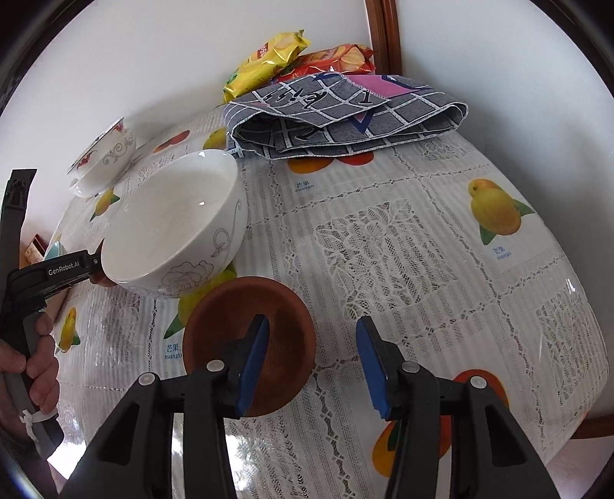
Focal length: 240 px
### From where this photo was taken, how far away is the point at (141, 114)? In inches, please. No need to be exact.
about 15 inches

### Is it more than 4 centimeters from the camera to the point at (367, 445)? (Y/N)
Y

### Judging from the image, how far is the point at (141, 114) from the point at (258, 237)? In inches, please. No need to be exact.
about 21 inches

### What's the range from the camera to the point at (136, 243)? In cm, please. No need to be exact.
about 15 centimeters

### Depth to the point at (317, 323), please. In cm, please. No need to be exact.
about 14 centimeters

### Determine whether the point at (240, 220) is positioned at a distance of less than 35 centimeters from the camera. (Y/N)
Y

